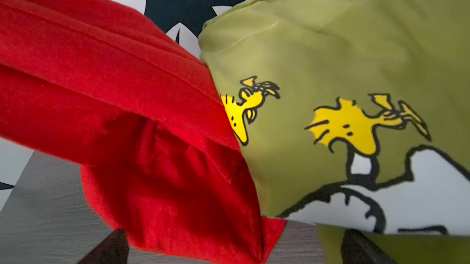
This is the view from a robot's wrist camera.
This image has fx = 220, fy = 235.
What's the distance from the claw tips to the green shirt at (413, 50) in centimeters? Format: JSON
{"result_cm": 16.9}

